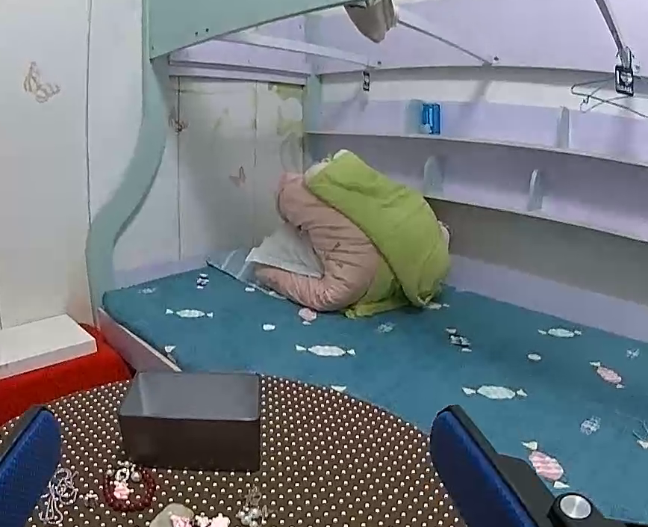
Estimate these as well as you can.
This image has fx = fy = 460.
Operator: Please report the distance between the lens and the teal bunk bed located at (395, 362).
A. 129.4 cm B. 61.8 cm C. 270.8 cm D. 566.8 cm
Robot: A
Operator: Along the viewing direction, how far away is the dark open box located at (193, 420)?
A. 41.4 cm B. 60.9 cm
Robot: A
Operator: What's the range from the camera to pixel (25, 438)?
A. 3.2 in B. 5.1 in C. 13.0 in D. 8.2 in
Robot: A
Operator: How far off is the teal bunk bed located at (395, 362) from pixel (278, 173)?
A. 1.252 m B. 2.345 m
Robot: A
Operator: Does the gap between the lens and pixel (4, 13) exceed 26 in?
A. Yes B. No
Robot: A
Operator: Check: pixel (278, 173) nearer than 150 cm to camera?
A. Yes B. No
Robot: B
